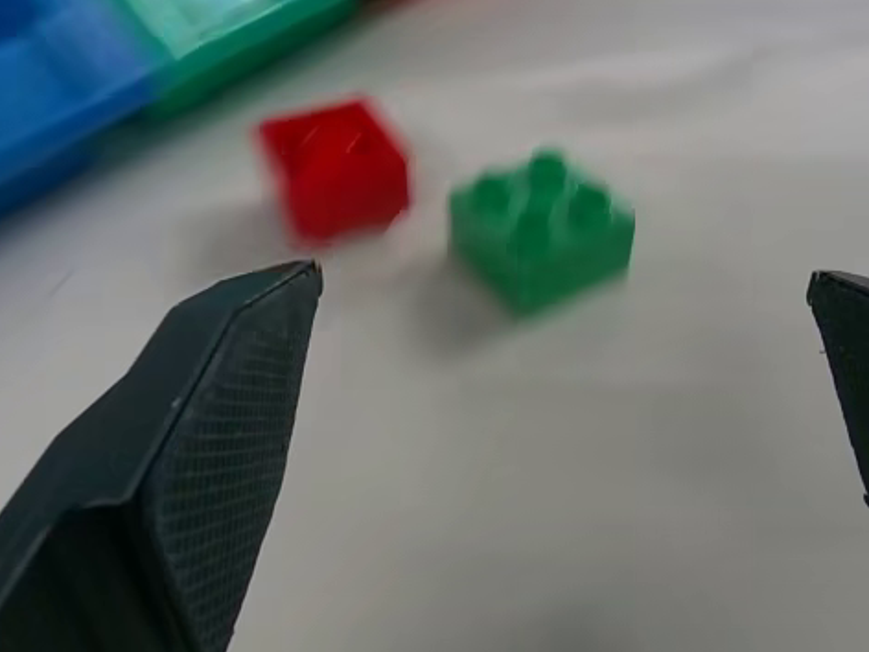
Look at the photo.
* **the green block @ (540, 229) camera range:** 16.0 cm
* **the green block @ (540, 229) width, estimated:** 3.9 cm
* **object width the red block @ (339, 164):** 3.1 cm
